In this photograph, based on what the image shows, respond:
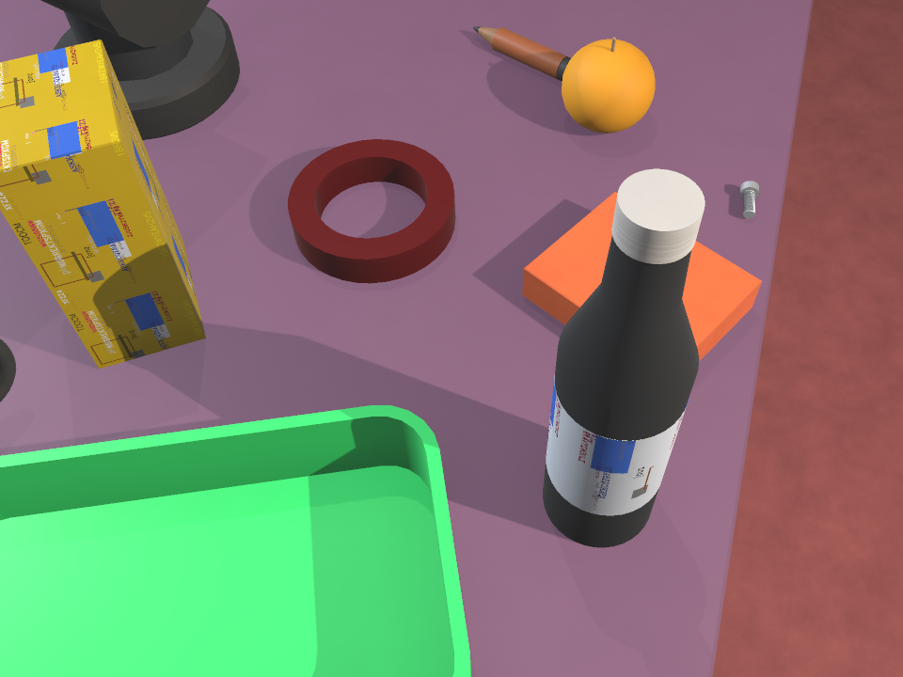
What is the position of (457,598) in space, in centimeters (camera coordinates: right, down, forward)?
(0.3, 11.8, 41.3)

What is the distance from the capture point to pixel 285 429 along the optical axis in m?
0.469

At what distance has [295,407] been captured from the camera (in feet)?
1.780

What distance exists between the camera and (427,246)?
59.0 cm

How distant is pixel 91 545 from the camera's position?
1.613 ft

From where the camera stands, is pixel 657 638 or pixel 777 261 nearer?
pixel 657 638

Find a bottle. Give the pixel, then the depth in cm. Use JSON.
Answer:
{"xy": [625, 368], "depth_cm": 36.1}

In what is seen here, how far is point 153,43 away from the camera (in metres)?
0.632

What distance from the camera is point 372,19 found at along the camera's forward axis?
2.512 ft

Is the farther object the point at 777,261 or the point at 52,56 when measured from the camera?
the point at 777,261

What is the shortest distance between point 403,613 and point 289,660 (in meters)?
0.061

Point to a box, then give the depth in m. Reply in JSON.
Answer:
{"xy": [92, 205], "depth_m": 0.466}

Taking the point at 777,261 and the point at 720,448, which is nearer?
the point at 720,448

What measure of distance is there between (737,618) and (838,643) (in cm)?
12.8

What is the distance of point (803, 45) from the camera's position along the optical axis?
72.6 centimetres

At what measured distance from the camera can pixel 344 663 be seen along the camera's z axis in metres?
0.450

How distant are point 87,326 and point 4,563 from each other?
138 mm

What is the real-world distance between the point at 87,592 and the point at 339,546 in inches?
5.21

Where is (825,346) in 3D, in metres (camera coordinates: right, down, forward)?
(0.597, 0.013, 1.453)
